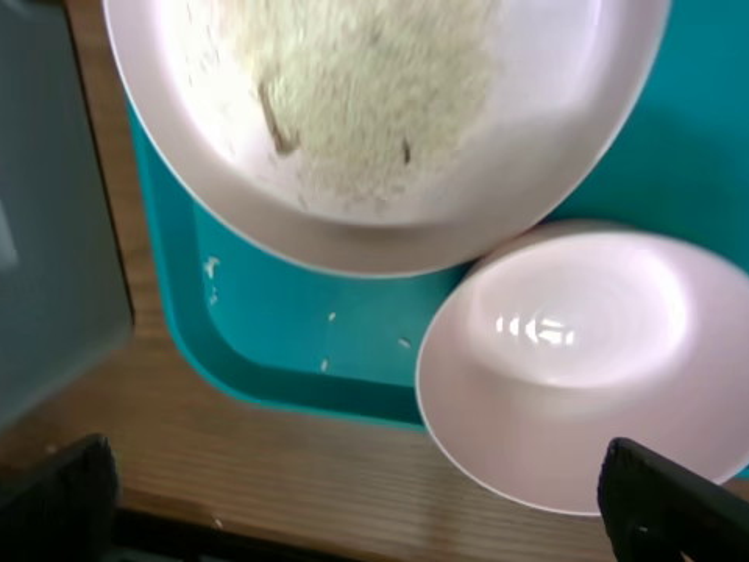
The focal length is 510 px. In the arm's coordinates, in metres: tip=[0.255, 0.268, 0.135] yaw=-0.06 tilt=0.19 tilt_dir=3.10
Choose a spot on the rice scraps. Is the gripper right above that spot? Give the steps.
Rice scraps: pixel (362, 78)
Spot straight below the gripper: (415, 237)
Offset right in the image ≈ -0.023 m
Offset up in the image ≈ 0.060 m
Image right, in the arm's axes = (cos(yaw), sin(yaw)) = (cos(-0.06), sin(-0.06)) = (0.998, -0.060)
Image up, in the arm's axes = (-sin(yaw), cos(yaw)) = (0.060, 0.998)
Move = offset right × image right + offset up × image up = -0.023 × (0.998, -0.060) + 0.060 × (0.060, 0.998) = (-0.019, 0.061) m
New position = tip + move = (0.255, 0.268) + (-0.019, 0.061) = (0.236, 0.329) m
Distance to move = √((-0.019)² + 0.061²) = 0.064 m
Lined up (within 0.02 m)? 0.064 ≥ 0.02, so no
